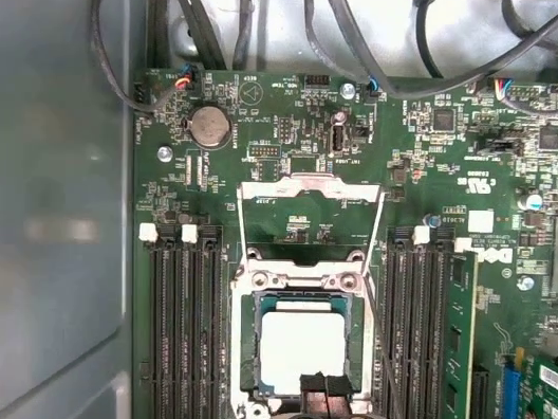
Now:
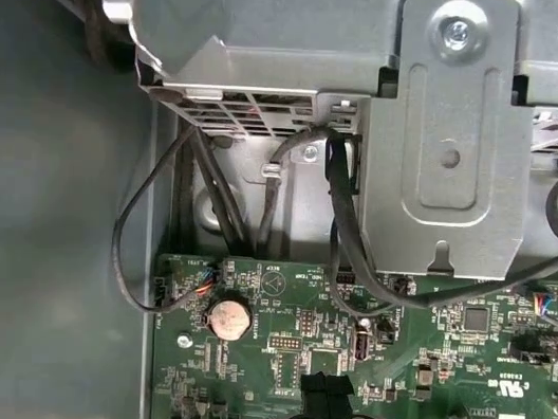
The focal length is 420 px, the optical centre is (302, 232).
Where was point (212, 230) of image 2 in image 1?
[189, 56]
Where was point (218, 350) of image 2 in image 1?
[198, 162]
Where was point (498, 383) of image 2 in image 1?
[467, 181]
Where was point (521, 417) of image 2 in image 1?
[490, 212]
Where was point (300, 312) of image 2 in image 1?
[278, 120]
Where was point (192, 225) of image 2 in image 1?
[169, 54]
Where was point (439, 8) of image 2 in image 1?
out of view
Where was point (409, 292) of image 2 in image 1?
[381, 97]
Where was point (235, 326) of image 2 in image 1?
[215, 131]
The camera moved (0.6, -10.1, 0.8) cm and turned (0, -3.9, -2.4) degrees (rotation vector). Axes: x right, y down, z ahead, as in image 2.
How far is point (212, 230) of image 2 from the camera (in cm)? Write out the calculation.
In image 1: (189, 56)
Lens distortion: small
With the camera's turn undone = (189, 56) rotated by (0, 3.9, 2.4) degrees = (226, 55)
Shift in y = 55 - 230 = -175 px
Pixels from centre = 55 - 232 = -177 px
Depth = (focal length × move down - pixels from centre × move ahead) / shift = (420 × (-10.1) - (-177) × 0.8) / (-175) = (-4242 - (-141.6)) / (-175) = -4100.4 / (-175) = 23.4 cm
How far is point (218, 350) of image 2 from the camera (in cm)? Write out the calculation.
In image 1: (198, 162)
Lens distortion: small
With the camera's turn undone = (198, 162) rotated by (0, 3.9, 2.4) degrees = (231, 159)
Shift in y = 159 - 350 = -191 px
Pixels from centre = 159 - 232 = -73 px
Depth = (focal length × move down - pixels from centre × move ahead) / shift = (420 × (-10.1) - (-73) × 0.8) / (-191) = (-4242 - (-58.4)) / (-191) = -4183.6 / (-191) = 21.9 cm
